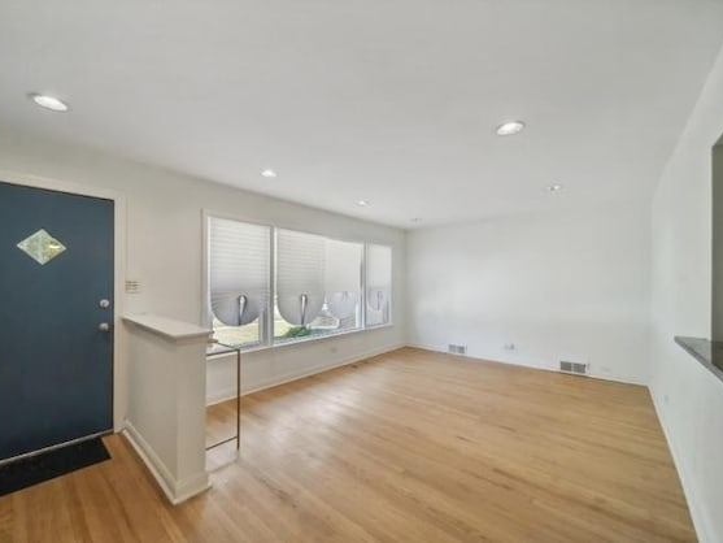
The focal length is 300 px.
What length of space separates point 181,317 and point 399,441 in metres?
2.49

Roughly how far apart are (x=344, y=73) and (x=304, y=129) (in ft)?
2.22

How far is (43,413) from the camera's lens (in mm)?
2243

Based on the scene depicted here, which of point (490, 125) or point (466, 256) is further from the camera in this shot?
point (466, 256)

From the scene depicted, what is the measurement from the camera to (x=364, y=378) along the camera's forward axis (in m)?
4.41

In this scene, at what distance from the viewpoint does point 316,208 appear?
15.2 ft

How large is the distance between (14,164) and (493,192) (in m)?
4.66

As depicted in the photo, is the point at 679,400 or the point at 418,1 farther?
the point at 679,400

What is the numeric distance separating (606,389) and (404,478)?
3512mm

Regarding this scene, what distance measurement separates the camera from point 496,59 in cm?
156

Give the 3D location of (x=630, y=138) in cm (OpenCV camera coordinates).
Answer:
(206, -103, 249)

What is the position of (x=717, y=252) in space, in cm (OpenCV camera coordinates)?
(179, -9, 166)

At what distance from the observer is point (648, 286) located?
168 inches

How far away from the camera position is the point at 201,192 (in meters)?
3.28

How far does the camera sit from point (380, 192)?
3.90m

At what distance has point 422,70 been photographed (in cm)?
163

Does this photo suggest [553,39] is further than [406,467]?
No

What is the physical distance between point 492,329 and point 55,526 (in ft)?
18.7

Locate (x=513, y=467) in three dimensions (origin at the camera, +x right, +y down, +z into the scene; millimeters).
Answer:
(1138, 1480, 2382)

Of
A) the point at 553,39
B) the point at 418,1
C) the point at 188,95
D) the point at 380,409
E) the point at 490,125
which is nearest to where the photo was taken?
the point at 418,1

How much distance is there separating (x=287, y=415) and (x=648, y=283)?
192 inches

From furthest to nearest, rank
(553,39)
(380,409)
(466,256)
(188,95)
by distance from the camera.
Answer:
(466,256), (380,409), (188,95), (553,39)

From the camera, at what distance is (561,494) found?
6.88 feet
